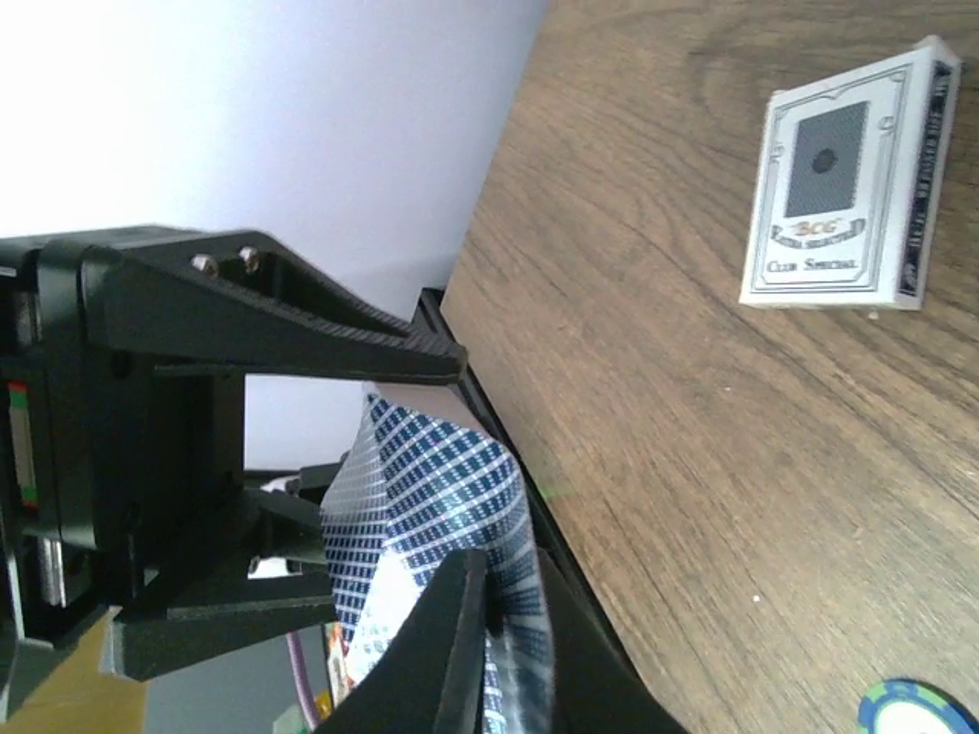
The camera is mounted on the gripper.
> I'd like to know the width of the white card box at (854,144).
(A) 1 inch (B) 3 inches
(B)
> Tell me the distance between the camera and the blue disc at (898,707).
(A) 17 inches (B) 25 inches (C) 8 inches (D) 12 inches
(C)
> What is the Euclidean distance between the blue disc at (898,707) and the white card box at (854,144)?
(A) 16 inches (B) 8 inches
(B)
